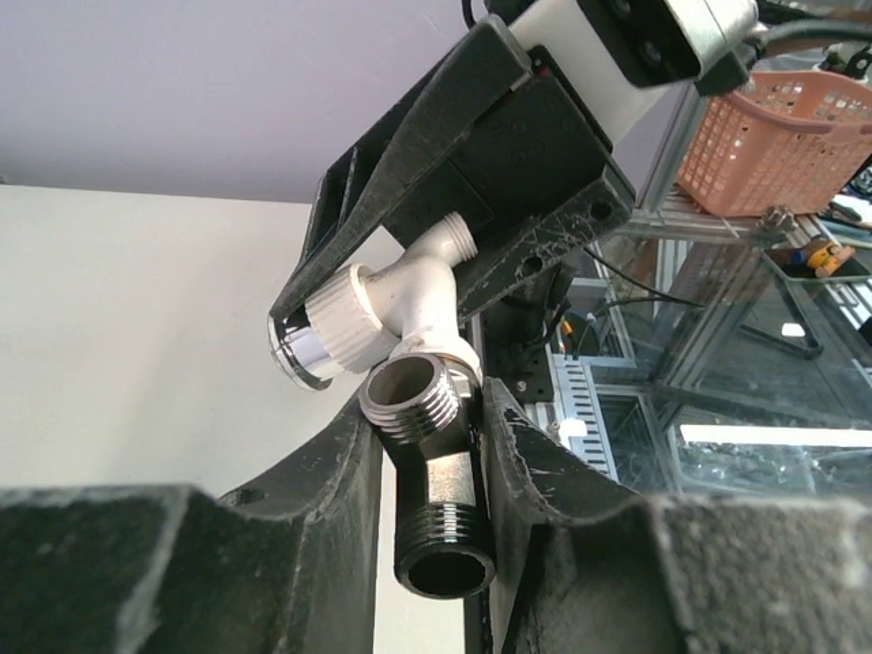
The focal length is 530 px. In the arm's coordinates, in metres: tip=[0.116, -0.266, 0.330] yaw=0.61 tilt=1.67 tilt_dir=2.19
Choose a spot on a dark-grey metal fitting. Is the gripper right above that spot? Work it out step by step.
Dark-grey metal fitting: at (418, 398)
Going straight down, the gripper lands at: (432, 394)
Gap right in the image ≈ -0.004 m
Gap up in the image ≈ -0.019 m
Image right, in the arm's axes = (cos(yaw), sin(yaw)) = (cos(0.61), sin(0.61)) = (0.820, 0.573)
Image up, in the arm's axes = (-sin(yaw), cos(yaw)) = (-0.573, 0.820)
Move = gap right * image right + gap up * image up = -0.004 * (0.820, 0.573) + (-0.019) * (-0.573, 0.820) = (0.008, -0.018) m
New position = tip + move = (0.116, -0.266) + (0.008, -0.018) = (0.124, -0.284) m
Length of the move = sqrt(0.008^2 + (-0.018)^2) = 0.01970 m
Lined up (within 0.02 m)? 0.01970 < 0.02, so yes
